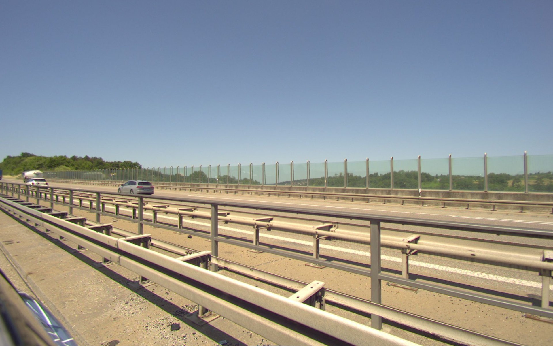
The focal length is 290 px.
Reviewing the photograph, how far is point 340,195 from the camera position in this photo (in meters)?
24.1

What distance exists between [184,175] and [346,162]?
1022 inches

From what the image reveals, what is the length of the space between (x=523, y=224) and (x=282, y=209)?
429 inches

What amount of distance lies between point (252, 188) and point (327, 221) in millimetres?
21911

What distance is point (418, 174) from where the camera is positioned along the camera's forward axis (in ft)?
70.7

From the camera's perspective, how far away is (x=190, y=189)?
38994 millimetres

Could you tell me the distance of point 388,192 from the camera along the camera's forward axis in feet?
74.1

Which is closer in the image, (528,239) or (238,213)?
(528,239)

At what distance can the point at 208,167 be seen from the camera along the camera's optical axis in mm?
38341

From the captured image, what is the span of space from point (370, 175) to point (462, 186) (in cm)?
648

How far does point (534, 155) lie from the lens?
17.2 m

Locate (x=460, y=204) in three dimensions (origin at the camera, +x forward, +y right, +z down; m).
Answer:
(19.45, 12.75, 2.13)

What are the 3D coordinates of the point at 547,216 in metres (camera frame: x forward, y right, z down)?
(15.38, 14.72, 2.33)

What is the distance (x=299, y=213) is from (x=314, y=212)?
110 centimetres

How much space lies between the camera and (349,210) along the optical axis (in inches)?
655

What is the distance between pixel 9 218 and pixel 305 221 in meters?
10.5

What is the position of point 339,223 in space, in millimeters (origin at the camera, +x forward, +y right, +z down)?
(10848, 2537, 1867)

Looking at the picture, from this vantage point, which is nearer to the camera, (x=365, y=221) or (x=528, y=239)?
(x=528, y=239)

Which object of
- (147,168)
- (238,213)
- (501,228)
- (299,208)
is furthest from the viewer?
(147,168)

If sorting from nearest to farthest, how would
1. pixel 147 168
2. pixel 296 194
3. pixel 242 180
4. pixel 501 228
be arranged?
pixel 501 228, pixel 296 194, pixel 242 180, pixel 147 168

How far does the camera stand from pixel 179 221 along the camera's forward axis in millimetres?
10067

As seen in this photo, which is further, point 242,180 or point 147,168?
point 147,168

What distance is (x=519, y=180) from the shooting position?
17583mm
